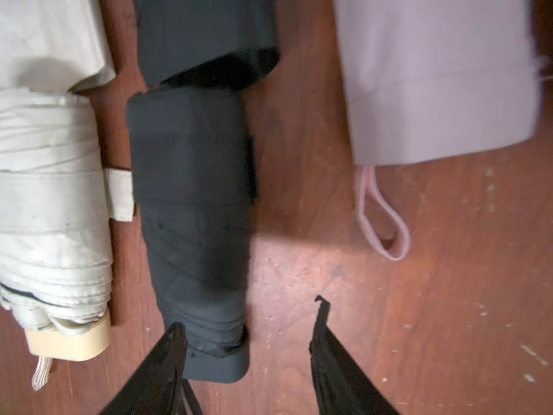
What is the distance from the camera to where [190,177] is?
10.4cm

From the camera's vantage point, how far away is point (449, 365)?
162mm

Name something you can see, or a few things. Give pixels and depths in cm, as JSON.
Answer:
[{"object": "black umbrella", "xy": [191, 201], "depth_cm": 10.5}, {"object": "wooden table", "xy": [432, 305], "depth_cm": 15.4}, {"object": "black sleeve", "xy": [206, 32], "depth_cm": 8.9}]

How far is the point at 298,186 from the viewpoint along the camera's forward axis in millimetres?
141

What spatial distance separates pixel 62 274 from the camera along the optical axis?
120 mm

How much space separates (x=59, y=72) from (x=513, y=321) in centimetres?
29.7

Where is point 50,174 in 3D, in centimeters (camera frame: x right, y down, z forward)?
(-11.9, -1.6, 11.0)

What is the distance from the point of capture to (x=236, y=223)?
0.377 feet

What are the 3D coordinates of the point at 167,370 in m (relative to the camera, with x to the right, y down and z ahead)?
(-0.033, 0.046, 0.067)

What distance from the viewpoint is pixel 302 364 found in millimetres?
166

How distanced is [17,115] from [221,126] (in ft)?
0.339

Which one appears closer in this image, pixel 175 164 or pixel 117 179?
pixel 175 164

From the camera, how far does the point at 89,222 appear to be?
0.416 ft

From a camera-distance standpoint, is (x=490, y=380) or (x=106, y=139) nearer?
(x=106, y=139)

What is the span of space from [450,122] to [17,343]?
322 millimetres

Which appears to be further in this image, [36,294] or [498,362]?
[498,362]

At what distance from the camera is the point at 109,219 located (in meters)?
0.149
